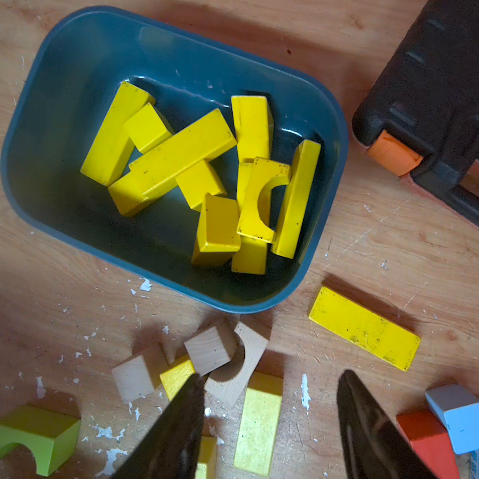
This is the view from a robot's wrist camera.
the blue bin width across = 17 centimetres.
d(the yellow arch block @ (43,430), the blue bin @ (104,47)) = 31 centimetres.
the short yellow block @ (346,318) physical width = 3 centimetres.
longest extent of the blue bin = 25 centimetres.
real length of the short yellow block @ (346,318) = 9 centimetres.
